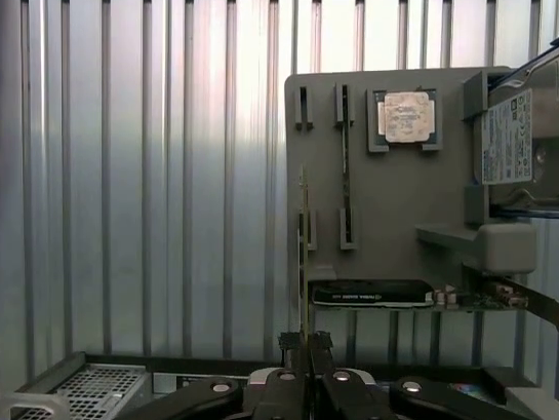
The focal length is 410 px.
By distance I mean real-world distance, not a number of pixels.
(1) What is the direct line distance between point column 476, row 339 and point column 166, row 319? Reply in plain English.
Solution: About 29.6 centimetres, straight-line.
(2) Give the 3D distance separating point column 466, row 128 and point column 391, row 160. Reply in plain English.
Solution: About 7.2 centimetres, straight-line.
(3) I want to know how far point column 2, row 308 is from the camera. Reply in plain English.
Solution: It's roughly 39.3 centimetres from the lens.
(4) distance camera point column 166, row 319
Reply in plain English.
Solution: Maybe 38.6 centimetres.
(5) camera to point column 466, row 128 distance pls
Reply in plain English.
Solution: Close to 36.2 centimetres.
